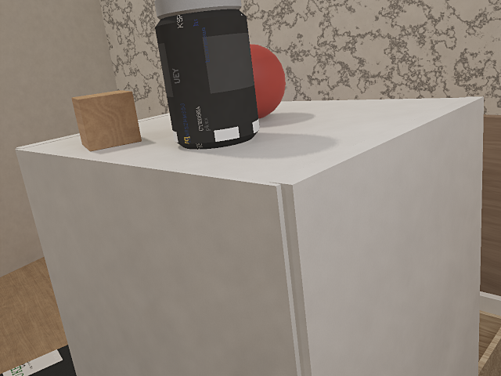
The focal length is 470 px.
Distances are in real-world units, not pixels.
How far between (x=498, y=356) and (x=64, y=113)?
402.0cm

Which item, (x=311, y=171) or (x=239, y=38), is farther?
(x=239, y=38)

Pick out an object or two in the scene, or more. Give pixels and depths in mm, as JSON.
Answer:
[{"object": "jar", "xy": [207, 72], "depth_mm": 332}]

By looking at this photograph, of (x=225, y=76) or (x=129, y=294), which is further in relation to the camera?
(x=129, y=294)

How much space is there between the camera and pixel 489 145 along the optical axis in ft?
2.621

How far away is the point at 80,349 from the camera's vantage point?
0.520m

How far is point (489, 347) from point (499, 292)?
0.236m

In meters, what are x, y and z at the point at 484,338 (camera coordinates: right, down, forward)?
(0.374, 0.240, 0.744)

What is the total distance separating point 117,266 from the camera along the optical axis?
1.293 ft

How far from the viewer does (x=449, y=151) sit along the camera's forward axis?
384 mm

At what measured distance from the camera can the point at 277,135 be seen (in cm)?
37.5

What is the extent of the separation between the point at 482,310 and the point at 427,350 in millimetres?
413

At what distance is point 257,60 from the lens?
1.396 ft

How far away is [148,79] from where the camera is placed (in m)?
4.259

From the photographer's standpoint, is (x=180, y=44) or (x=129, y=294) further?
(x=129, y=294)

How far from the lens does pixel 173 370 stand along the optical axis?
37.9cm

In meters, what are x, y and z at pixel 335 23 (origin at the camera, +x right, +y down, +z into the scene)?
(0.578, -1.116, 3.168)

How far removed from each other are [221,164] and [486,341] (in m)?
0.648
